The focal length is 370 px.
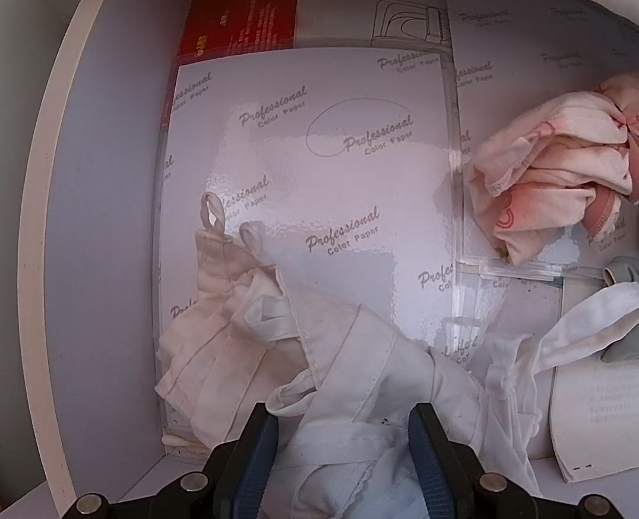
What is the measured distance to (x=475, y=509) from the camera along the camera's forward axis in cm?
5.8

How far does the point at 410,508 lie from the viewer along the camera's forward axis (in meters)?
0.108

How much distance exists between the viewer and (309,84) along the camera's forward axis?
18.7 cm

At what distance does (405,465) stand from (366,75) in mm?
191

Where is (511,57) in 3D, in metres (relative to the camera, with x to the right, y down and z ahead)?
(0.112, -0.128, 0.173)

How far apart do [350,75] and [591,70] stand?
167 mm

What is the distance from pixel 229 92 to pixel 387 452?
196 mm

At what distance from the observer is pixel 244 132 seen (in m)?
0.189

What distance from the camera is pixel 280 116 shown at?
0.615 feet

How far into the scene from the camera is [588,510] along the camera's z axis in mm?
45

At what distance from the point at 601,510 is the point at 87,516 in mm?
109

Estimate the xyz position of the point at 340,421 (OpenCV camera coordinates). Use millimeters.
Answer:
(6, 52, 108)

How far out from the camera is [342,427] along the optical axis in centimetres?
10.8

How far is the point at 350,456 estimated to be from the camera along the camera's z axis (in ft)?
0.345

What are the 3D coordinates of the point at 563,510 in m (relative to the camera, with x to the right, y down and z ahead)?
(0.053, 0.053, 0.051)

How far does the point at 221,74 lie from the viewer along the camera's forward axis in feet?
0.630
